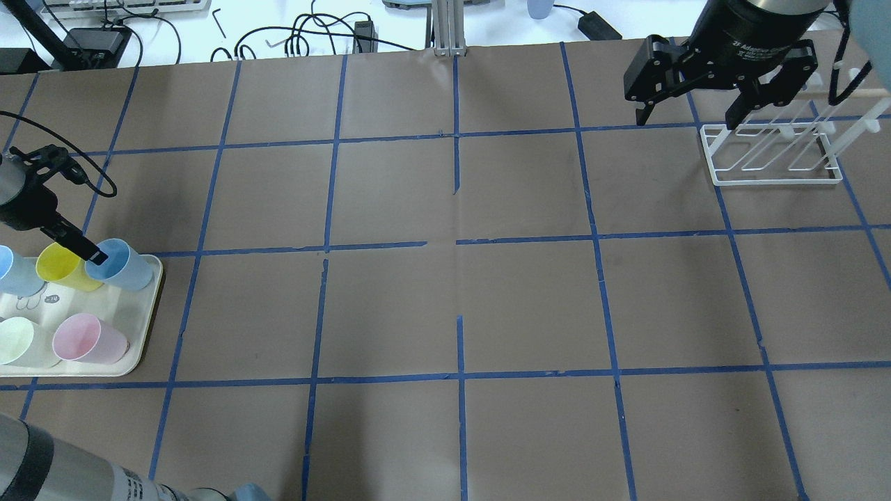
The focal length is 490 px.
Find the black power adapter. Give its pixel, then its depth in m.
(591, 25), 1.168 m
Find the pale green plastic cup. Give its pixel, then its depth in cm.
(24, 342), 79.6 cm
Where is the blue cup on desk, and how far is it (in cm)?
(537, 9), 118.4 cm
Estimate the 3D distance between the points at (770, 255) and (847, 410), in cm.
26.0
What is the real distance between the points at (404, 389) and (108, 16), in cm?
128.5
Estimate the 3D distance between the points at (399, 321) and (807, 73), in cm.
62.9
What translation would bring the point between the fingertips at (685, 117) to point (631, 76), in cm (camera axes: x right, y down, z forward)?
-7.3, -2.9, -4.3
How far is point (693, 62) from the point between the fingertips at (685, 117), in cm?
9.8
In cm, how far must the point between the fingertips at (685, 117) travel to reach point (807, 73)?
11.1
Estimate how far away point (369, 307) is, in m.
0.84
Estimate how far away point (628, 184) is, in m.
0.91
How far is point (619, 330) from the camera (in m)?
0.80
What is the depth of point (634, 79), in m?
0.45
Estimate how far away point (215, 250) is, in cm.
90.4
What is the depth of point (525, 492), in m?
0.71
